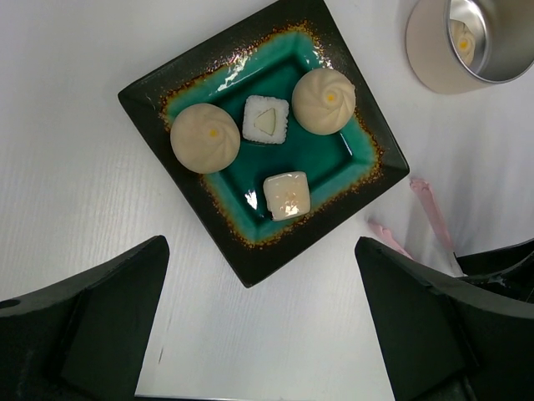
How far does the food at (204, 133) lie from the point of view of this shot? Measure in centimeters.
It's about 26.0 centimeters away.
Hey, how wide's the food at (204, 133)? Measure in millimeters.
It's about 55 millimeters across.
